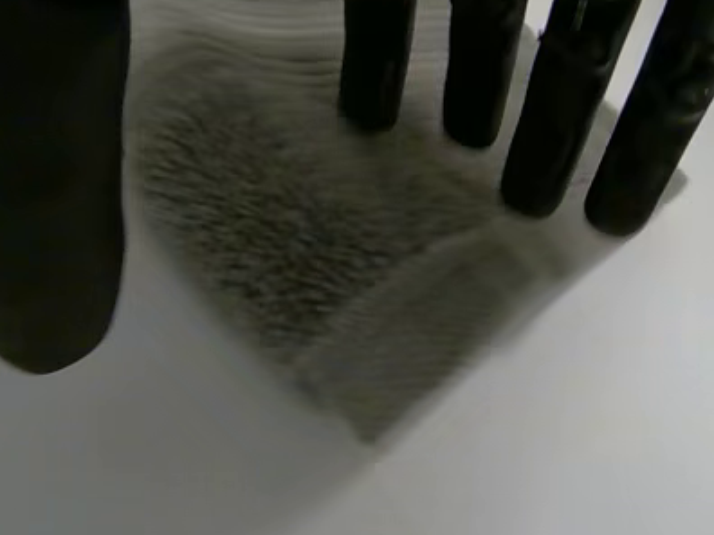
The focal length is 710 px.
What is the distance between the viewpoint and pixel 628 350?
1.041 ft

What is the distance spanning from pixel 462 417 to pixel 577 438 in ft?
0.180

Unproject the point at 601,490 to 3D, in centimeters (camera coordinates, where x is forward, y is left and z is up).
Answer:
(28.1, -9.9, -9.1)

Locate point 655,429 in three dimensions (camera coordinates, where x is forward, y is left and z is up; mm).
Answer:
(305, -131, -71)

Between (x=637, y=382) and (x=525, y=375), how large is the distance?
0.061 meters

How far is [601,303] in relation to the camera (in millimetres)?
321

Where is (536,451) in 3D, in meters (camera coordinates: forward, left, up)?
(0.276, -0.071, -0.073)

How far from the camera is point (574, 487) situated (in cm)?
27.6

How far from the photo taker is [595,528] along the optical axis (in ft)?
0.895

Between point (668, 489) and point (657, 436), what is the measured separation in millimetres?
22

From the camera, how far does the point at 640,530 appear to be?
0.281 meters

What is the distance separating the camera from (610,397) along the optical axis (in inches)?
11.90

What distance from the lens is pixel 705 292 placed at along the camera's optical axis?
357 millimetres

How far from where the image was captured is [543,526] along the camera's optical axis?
264mm

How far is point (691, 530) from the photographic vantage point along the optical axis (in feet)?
0.958
